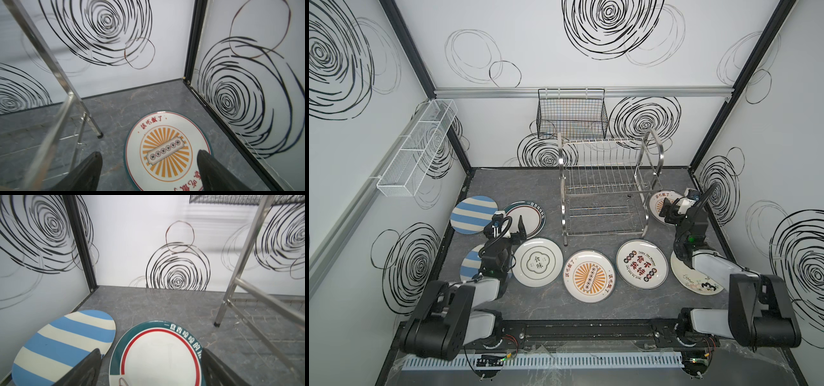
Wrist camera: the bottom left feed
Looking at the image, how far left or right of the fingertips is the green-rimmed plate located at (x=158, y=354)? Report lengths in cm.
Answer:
1.8 centimetres to the right
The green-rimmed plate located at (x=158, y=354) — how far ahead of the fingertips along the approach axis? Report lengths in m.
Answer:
0.098 metres
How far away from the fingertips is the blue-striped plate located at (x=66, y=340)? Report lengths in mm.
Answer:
279 millimetres
